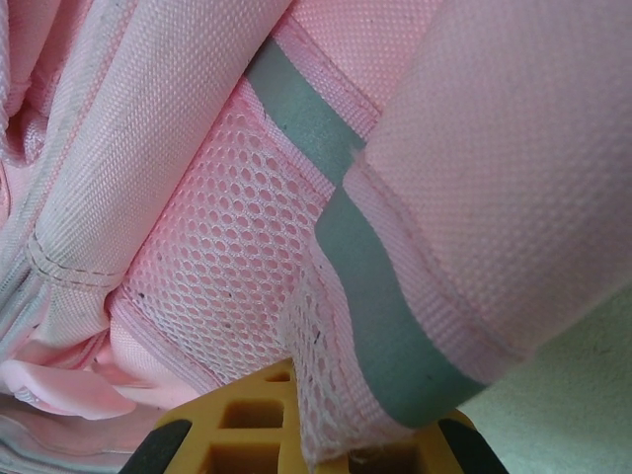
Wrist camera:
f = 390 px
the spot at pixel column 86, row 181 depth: 8.9cm.
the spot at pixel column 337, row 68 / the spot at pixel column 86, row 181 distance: 6.3cm.
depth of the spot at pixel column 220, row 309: 9.7cm.
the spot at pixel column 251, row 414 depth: 7.1cm.
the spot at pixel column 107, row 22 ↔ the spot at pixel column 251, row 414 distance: 8.1cm.
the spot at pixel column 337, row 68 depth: 7.5cm.
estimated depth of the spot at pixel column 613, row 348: 8.6cm.
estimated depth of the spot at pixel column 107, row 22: 7.6cm.
